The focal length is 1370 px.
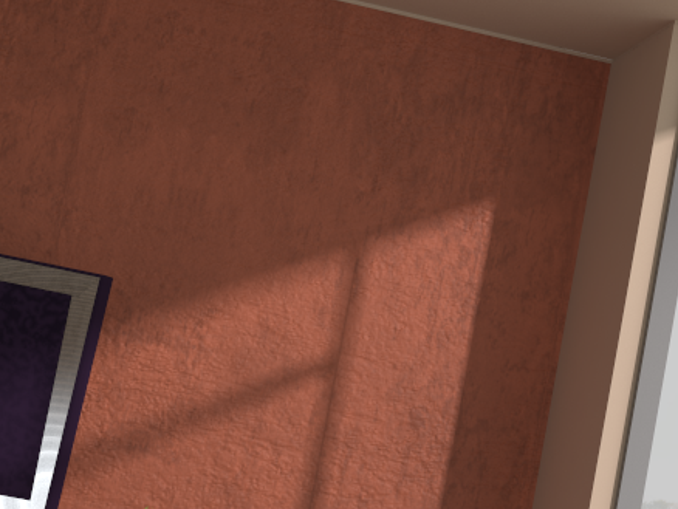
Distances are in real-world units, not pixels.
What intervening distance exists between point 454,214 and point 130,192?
1.28 m

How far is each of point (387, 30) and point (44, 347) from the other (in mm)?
1893

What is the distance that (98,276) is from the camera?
4.82 m

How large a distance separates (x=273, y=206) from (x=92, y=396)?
102 centimetres

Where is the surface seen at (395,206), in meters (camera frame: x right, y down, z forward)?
(0.22, -0.19, 5.46)

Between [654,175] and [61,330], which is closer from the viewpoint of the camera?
[61,330]

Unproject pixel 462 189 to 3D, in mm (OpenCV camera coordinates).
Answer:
(483, -254, 5516)

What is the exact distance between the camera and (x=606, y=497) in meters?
4.89

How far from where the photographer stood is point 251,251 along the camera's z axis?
5325 millimetres

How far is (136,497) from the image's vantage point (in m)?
5.13

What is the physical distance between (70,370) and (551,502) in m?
1.89

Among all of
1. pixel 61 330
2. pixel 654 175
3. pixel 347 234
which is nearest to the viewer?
pixel 61 330

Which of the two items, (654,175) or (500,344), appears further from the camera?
(500,344)

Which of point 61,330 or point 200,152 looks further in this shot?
point 200,152

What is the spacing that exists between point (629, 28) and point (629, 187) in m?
0.61

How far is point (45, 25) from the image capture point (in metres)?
5.27

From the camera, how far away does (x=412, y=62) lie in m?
5.54

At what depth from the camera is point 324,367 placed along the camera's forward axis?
5.33 meters

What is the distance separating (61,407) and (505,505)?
1825mm

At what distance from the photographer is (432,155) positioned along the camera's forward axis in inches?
217

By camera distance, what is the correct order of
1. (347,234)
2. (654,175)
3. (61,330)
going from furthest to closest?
1. (347,234)
2. (654,175)
3. (61,330)

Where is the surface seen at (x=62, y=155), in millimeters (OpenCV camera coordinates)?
(-1057, -380, 5225)

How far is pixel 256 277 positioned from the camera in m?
5.32
